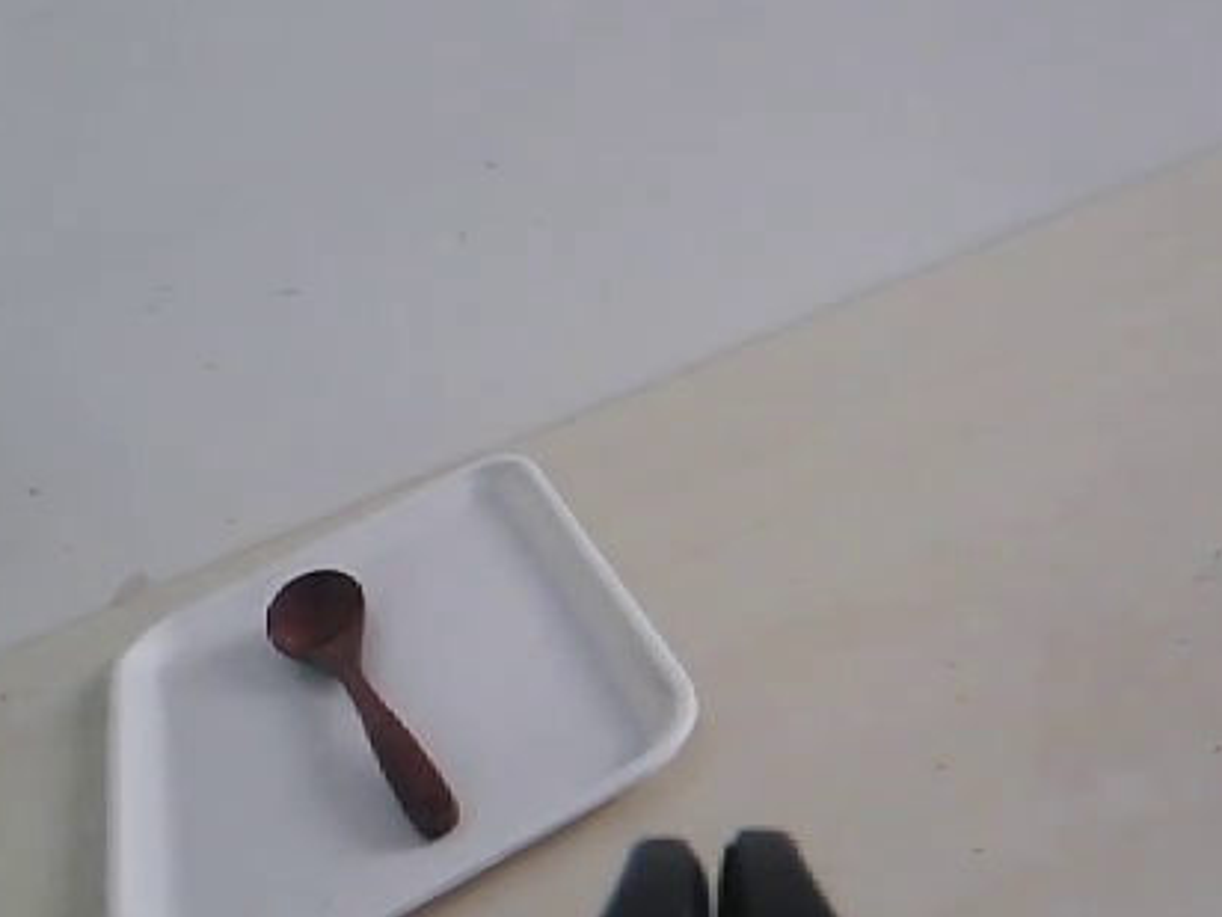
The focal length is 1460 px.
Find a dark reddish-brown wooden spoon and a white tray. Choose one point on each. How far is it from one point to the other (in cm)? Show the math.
Dark reddish-brown wooden spoon: at (318, 612), depth ≈ 59.4 cm
White tray: at (265, 850), depth ≈ 48.7 cm
Offset across the image ≈ 7.5 cm
Depth offset = 59.4 - 48.7 = 10.7 cm
Total distance = √(offset across the image² + depth offset²) = √(7.5² + 10.7²) = 13.1 cm
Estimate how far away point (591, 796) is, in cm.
44.1
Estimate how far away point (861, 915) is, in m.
0.377
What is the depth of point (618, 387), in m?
0.696
